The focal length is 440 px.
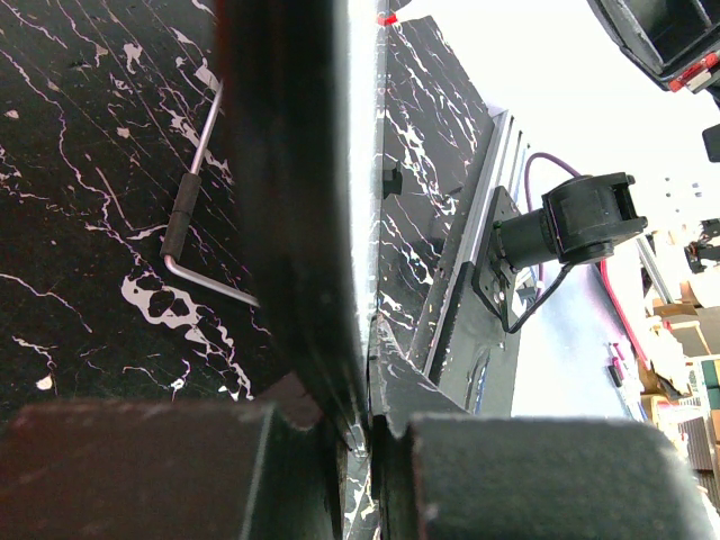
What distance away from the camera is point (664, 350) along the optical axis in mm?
2676

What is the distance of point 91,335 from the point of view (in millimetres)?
203

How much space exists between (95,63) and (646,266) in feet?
4.911

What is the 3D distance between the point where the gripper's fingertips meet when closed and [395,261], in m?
0.245

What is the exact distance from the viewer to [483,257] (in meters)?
0.502

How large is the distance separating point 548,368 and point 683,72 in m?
0.435

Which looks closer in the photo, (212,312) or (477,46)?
(212,312)

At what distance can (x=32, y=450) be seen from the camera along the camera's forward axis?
0.106 ft

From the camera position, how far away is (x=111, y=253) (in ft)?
0.720

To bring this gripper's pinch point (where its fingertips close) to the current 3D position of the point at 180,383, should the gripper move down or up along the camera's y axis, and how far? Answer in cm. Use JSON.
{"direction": "down", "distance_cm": 3.7}

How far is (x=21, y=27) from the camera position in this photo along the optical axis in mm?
218

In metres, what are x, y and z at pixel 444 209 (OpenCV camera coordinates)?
(0.092, -0.071, 0.485)

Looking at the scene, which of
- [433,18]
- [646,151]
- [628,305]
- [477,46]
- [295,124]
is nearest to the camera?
[295,124]

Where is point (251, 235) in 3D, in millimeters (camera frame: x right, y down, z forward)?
(-12, -4, 47)

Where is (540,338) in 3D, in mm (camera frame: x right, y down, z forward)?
(235, 84, 574)

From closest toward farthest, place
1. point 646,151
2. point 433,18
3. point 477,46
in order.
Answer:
point 433,18
point 477,46
point 646,151

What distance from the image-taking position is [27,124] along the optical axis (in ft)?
0.680

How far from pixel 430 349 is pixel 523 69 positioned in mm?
508

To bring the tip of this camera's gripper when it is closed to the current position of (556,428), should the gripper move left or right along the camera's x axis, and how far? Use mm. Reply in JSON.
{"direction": "right", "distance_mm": 17}

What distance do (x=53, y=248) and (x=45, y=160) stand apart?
0.044 m

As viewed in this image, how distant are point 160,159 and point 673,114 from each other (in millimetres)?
762

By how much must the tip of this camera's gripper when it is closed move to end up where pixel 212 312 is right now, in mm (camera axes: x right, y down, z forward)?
(-84, 2, 101)

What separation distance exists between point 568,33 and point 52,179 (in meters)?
0.677

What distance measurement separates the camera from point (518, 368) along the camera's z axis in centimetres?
50.4

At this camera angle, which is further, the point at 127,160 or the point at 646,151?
the point at 646,151

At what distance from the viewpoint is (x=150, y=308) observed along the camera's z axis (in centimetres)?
22.6

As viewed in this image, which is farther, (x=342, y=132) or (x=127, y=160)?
(x=127, y=160)
